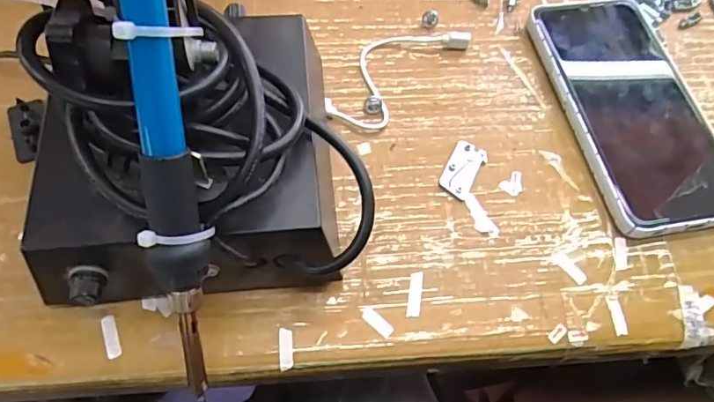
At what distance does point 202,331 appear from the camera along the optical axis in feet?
0.79

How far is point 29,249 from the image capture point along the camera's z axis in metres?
0.21

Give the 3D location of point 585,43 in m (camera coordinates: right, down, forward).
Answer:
(0.146, -0.101, 0.328)

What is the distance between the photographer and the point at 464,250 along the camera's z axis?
0.27 meters

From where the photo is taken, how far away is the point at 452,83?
32.1 cm

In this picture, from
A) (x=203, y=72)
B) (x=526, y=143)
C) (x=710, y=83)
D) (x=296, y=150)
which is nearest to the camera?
(x=203, y=72)

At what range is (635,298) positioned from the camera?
0.26 m

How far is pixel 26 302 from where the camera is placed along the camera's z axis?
245 mm

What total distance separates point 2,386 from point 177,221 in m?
0.13

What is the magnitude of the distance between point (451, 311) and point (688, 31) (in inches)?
10.63

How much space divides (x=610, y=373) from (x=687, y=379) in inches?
3.44

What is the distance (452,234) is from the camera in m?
0.27

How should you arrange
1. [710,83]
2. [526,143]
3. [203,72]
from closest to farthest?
[203,72] → [526,143] → [710,83]

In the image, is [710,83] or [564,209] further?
[710,83]

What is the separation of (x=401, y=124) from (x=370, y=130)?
1.9 cm

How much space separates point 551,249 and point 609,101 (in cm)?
10.3

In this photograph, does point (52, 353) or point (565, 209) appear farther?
point (565, 209)

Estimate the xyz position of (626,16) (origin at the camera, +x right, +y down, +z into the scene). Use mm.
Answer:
(178, -122, 339)

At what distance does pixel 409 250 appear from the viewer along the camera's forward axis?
0.877 feet

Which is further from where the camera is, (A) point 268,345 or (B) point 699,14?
(B) point 699,14

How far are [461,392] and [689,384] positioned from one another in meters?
0.28

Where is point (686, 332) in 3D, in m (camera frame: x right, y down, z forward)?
(0.167, 0.067, 0.260)
